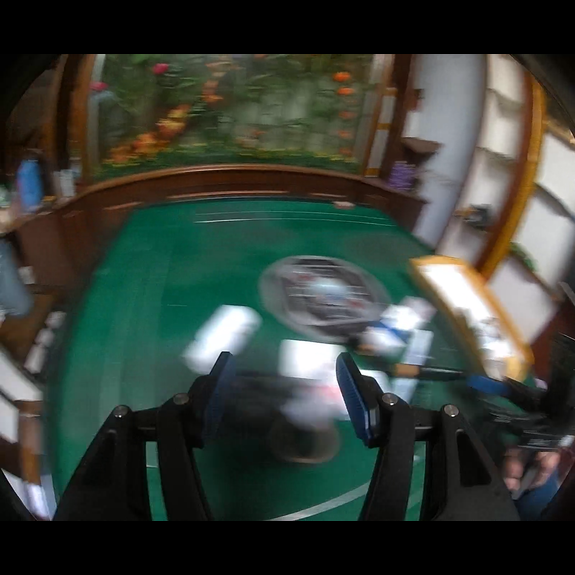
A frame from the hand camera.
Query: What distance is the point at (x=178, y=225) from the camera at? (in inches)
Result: 17.2 in
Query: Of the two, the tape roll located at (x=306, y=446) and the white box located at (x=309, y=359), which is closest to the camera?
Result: the tape roll
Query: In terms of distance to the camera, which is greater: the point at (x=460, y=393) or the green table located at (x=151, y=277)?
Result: the green table located at (x=151, y=277)
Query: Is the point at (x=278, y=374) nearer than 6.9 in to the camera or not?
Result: no
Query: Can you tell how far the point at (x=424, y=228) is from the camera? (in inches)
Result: 59.1 in
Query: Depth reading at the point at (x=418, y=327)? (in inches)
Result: 12.2 in
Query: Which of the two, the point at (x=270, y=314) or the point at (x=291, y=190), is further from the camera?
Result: the point at (x=291, y=190)
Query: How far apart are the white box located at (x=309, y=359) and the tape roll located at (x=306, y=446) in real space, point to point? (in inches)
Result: 3.5 in
